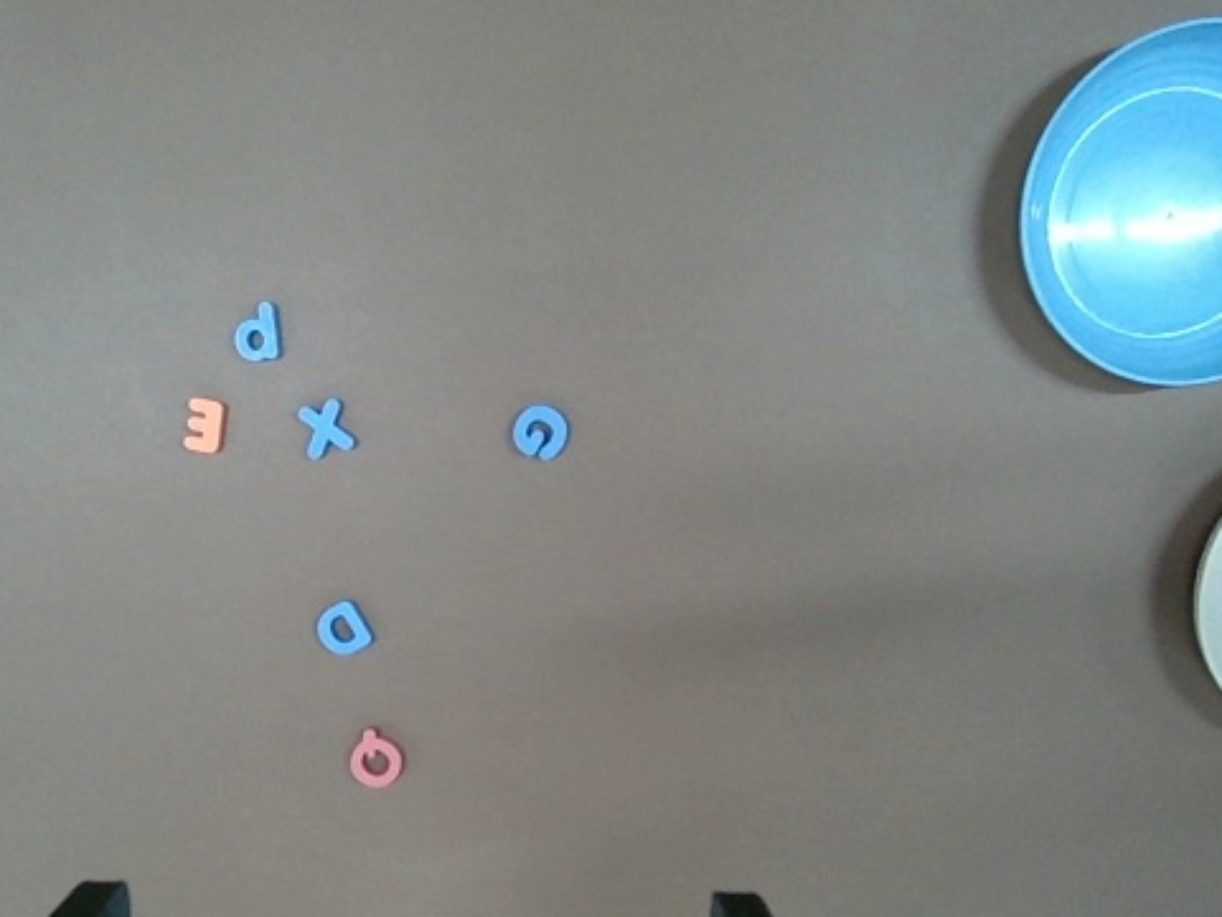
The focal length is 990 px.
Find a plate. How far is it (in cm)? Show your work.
Location: (1154, 189)
Endpoints: (1153, 34), (1153, 382)
Apparent size = 382 − 34 = 348 px
Physical size ≈ 19.2 cm
Distance = focal length × physical size ÷ apparent size = 990 × 19.2 ÷ 348 = 54.6 cm
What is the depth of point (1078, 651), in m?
0.624
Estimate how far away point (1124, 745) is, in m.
0.634
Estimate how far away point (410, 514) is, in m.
0.614
